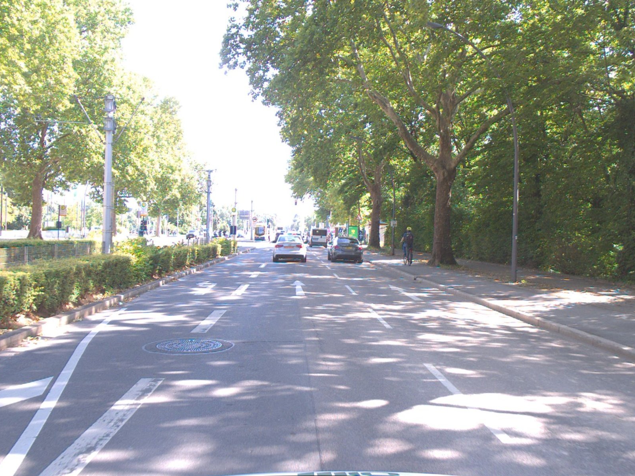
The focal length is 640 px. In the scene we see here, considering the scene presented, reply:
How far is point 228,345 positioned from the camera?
334 inches

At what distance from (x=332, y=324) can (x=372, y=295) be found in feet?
18.4

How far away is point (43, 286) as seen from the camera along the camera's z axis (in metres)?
10.6

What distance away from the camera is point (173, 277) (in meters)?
20.6

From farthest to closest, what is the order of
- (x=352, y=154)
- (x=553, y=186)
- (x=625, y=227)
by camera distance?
1. (x=352, y=154)
2. (x=553, y=186)
3. (x=625, y=227)

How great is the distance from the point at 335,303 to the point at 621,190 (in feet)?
38.9

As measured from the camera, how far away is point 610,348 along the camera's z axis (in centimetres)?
947

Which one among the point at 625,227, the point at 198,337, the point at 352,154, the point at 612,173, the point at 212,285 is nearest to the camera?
the point at 198,337

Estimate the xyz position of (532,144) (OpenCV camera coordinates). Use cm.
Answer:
(917, -380, 2738)

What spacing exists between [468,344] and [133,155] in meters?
52.5

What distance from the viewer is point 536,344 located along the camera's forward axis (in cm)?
950

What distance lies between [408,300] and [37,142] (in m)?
53.8

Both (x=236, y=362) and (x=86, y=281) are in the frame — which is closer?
(x=236, y=362)

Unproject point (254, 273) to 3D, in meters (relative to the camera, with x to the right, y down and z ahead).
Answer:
(-2.32, 1.23, 23.41)

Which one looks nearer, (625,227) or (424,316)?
(424,316)

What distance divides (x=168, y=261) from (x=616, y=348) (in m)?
15.9

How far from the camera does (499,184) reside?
29.5m

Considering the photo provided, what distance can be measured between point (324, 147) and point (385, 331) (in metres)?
44.3

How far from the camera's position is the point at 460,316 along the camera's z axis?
41.3 feet

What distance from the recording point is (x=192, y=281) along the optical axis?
65.3 ft

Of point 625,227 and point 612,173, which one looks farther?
point 612,173

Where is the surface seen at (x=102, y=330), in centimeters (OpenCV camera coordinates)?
(-336, 137, 1001)

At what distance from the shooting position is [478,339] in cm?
970
